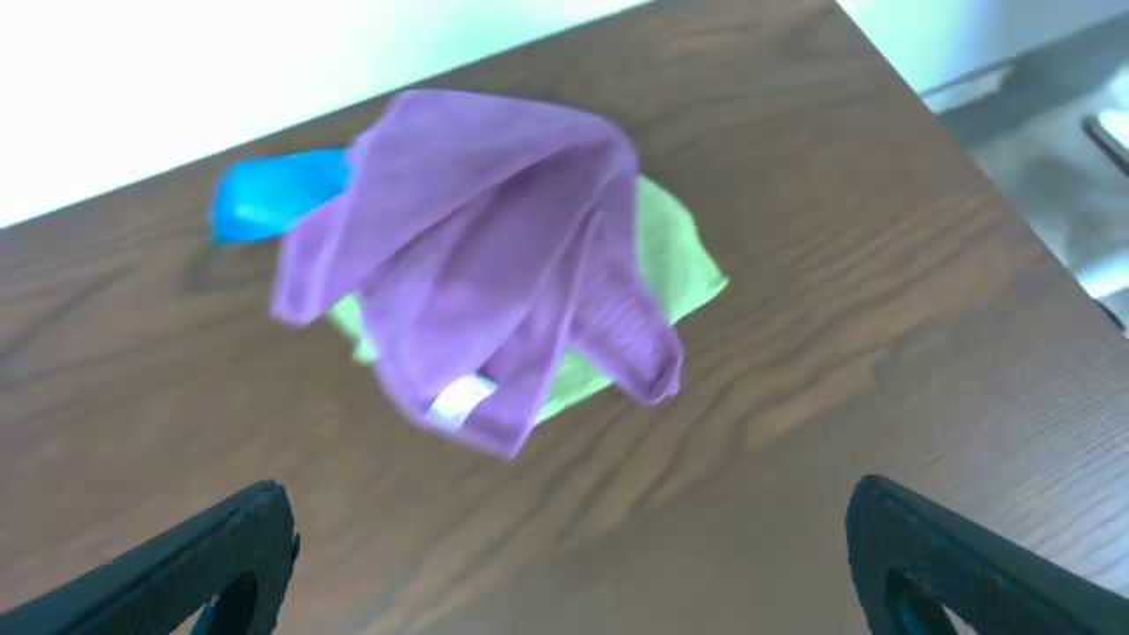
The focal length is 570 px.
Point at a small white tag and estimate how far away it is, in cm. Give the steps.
Position in the image: (461, 397)
Opposite edges: (435, 425), (480, 378)
Size in the image = √((480 - 435)² + (425 - 378)²) = 65 px
Physical size ≈ 3.7 cm
Depth = focal length · physical size / size in the image = 570 · 3.7 / 65 = 32.4 cm
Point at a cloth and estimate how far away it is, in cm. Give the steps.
Position in the image: (471, 235)
Opposite edges: (349, 150), (673, 392)
Size in the image = √((673 - 349)² + (392 - 150)²) = 404 px
Physical size ≈ 24.0 cm
Depth = focal length · physical size / size in the image = 570 · 24.0 / 404 = 33.9 cm
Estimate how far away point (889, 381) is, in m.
0.36
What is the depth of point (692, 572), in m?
0.32
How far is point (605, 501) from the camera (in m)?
0.33
